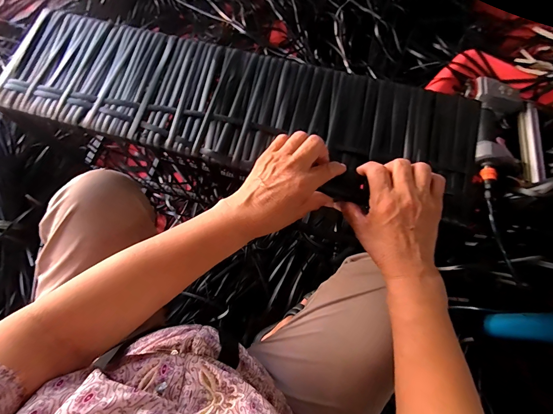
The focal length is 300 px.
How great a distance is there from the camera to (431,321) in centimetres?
31.2

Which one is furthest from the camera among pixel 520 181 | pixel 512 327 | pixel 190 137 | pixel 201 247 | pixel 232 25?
pixel 232 25

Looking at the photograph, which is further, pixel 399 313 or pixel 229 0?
pixel 229 0

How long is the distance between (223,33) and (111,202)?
97.8cm

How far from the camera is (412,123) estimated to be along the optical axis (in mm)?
417

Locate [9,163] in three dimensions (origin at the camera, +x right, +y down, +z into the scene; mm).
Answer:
(-799, -129, 876)

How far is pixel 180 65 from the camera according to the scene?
0.453 meters

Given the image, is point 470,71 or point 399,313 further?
point 470,71

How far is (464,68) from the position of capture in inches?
28.06

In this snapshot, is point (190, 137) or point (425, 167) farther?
point (190, 137)

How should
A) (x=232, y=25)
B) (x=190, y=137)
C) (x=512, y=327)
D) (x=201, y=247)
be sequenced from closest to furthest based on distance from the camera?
(x=201, y=247), (x=190, y=137), (x=512, y=327), (x=232, y=25)

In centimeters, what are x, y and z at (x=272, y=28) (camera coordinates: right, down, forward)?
(-1.6, -66.6, 115.1)

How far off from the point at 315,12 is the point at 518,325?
117.3 cm

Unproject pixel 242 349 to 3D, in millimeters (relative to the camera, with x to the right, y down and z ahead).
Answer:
(-48, 197, 408)

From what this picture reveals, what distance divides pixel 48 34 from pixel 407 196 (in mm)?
578

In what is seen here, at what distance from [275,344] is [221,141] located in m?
0.312

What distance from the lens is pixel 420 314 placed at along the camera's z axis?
316mm

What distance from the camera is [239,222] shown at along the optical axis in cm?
33.0

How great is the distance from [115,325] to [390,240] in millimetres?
298

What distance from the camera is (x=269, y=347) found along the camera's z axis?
0.458 m

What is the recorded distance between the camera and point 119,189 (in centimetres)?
43.5

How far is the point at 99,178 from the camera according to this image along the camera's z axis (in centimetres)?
42.3

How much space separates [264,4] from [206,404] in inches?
52.23
